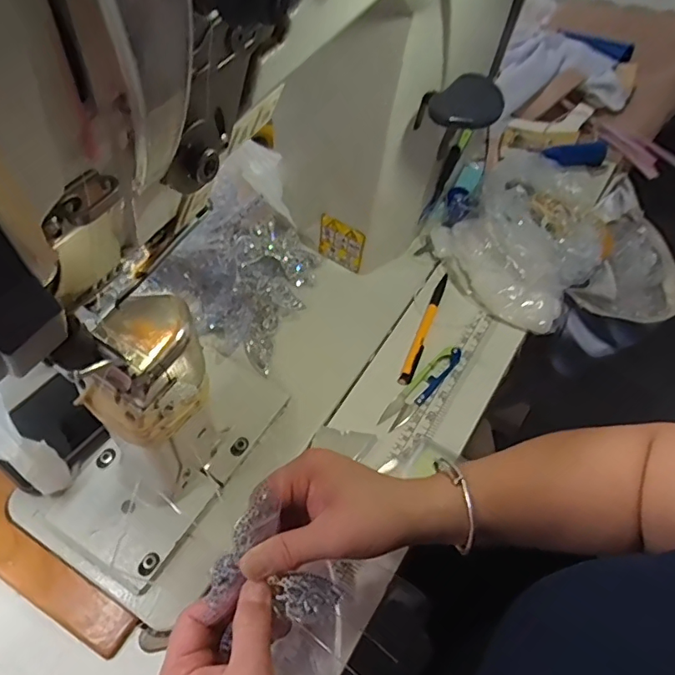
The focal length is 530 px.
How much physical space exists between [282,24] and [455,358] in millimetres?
350

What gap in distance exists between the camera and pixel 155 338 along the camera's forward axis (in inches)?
11.90

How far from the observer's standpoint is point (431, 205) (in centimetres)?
58.3

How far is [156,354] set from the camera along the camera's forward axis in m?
0.298

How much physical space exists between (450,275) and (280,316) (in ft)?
0.601

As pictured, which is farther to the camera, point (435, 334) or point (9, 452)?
point (435, 334)

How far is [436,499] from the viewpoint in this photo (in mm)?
327

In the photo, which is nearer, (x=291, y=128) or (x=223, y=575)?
(x=223, y=575)

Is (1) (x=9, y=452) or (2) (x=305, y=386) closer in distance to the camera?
(1) (x=9, y=452)

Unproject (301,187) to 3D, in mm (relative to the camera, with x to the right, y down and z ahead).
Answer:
(-34, -141, 514)

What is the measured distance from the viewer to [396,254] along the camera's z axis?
56.2cm

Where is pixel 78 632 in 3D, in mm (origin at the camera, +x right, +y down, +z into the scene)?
(-189, 216, 371)

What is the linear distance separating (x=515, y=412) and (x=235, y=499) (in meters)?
0.856

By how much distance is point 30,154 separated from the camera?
0.477ft

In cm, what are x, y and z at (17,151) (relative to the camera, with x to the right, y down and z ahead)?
(-8.4, -4.8, 14.1)

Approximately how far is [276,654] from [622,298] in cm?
50.9

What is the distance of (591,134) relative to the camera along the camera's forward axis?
695mm

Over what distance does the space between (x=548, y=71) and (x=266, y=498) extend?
0.691m

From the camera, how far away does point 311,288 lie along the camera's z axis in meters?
0.543

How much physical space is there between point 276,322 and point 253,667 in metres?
0.317

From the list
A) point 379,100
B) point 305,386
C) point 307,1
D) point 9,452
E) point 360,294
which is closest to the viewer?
point 307,1

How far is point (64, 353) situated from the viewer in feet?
0.829

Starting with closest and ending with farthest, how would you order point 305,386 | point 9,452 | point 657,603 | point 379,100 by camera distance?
point 657,603
point 9,452
point 379,100
point 305,386
